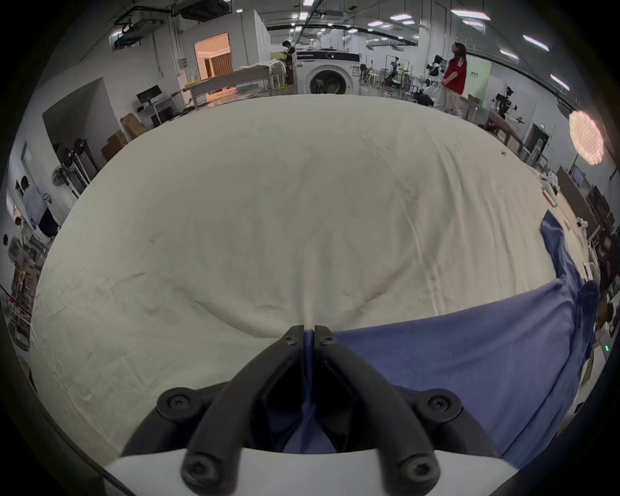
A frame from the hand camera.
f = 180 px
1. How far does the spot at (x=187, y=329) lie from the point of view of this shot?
Around 10.6 centimetres.
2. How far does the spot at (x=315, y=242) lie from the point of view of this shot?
Around 14.5 centimetres.
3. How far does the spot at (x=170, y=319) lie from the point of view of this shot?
Around 10.8 centimetres.
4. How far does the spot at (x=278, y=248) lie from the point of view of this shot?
Around 14.3 centimetres.
